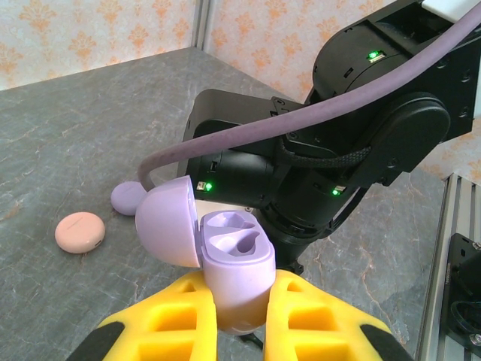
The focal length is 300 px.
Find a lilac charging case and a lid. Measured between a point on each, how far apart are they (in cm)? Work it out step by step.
Lilac charging case: at (233, 250), depth: about 8.6 cm
Lid: at (166, 216), depth: about 7.6 cm
Gap across the image: about 2.0 cm
Depth gap = 8.6 - 7.6 = 1.0 cm
Straight-line distance = sqrt(gap across the image^2 + depth gap^2) = sqrt(2.0^2 + 1.0^2) = 2.2 cm
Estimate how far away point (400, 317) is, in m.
0.358
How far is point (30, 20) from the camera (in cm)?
49.5
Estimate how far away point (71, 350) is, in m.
0.258
